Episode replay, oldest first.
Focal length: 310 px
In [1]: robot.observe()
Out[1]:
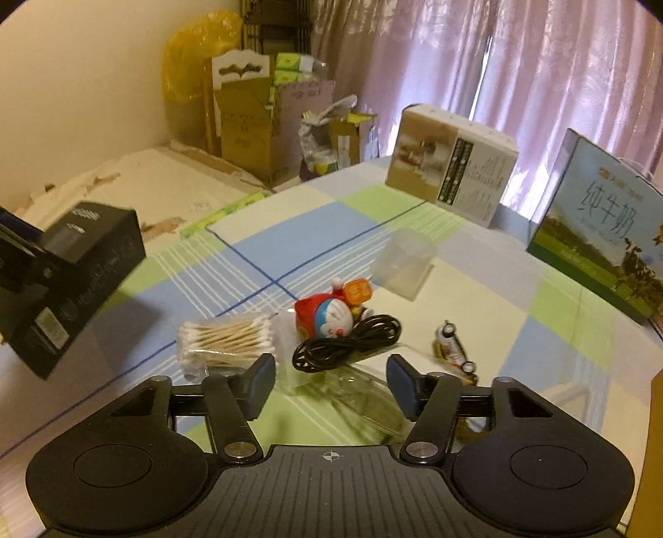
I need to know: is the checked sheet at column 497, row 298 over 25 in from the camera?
no
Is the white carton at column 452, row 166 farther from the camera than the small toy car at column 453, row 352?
yes
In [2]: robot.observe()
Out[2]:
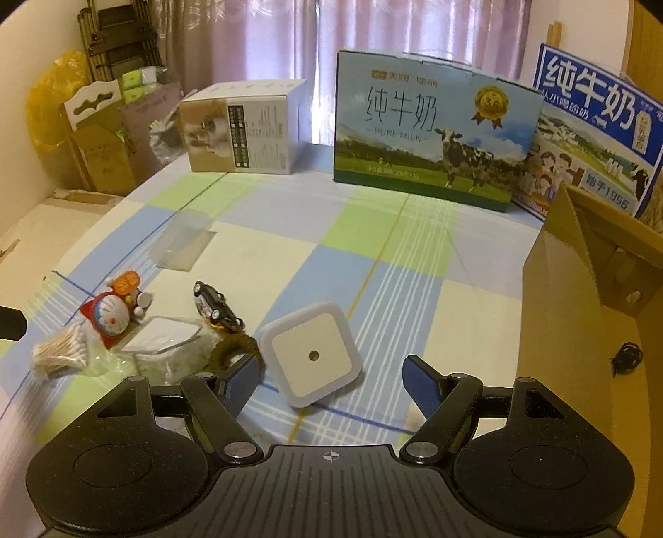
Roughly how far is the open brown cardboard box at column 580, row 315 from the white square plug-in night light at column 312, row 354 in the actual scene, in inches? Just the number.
7.4
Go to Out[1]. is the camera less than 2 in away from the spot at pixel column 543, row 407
no
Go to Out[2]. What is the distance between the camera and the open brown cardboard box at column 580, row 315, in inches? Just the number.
5.9
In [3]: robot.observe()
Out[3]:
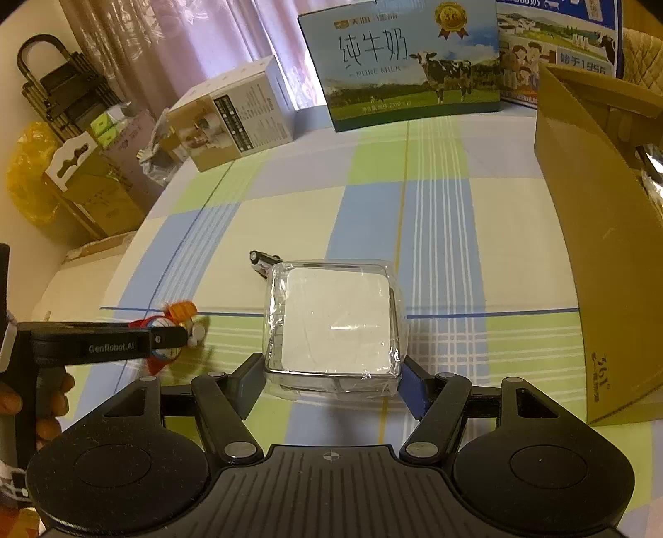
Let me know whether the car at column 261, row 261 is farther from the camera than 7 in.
yes
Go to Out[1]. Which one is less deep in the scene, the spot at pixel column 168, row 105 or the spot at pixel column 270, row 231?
spot at pixel column 270, row 231
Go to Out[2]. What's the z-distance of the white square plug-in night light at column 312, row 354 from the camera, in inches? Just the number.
8.6
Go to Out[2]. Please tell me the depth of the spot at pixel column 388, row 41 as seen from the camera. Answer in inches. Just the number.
37.7
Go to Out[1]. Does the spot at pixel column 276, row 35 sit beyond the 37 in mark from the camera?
yes
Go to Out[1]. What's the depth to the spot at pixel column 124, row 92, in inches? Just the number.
36.6
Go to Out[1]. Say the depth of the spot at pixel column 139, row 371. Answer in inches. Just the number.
7.9
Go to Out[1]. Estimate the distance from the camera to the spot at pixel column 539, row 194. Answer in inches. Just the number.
37.9
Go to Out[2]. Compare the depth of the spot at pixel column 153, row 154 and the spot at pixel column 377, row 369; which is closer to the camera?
spot at pixel column 377, row 369
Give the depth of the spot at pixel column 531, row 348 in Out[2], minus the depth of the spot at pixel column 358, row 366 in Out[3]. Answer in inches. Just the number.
4.3
